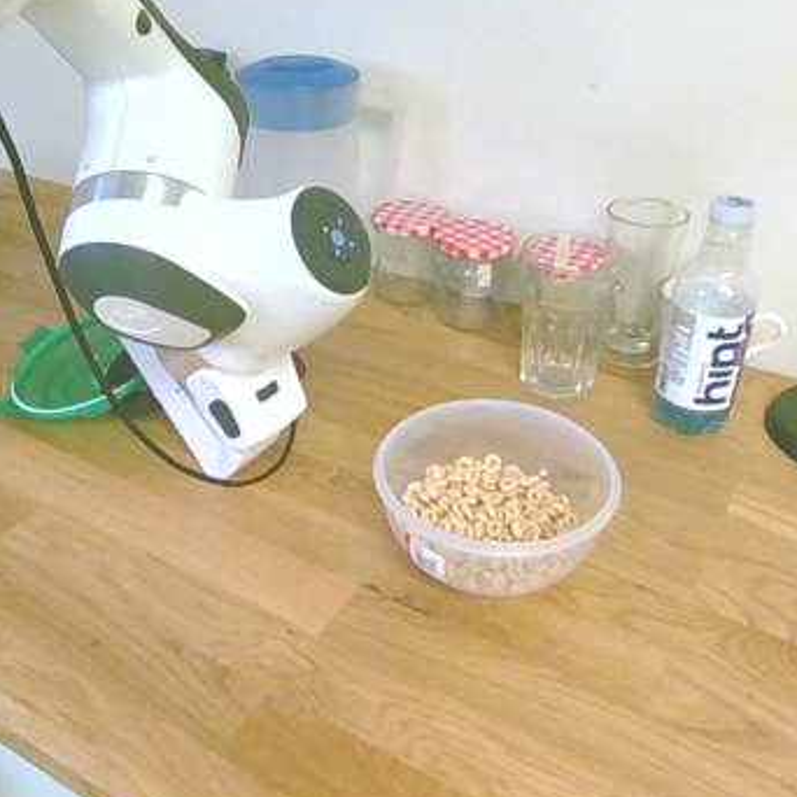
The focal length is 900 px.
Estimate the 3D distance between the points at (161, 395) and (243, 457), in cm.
9.2
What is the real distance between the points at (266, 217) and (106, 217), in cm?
8.8
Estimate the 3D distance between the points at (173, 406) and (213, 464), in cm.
5.4
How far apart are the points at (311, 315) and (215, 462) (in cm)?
20.3
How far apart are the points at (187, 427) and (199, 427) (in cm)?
1.5
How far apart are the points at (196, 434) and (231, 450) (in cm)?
4.9
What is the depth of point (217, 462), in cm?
68.2
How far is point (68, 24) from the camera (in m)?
0.480
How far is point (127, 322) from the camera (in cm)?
52.6
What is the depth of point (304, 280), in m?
0.510
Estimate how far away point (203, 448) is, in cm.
68.8
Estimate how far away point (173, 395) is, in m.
0.685
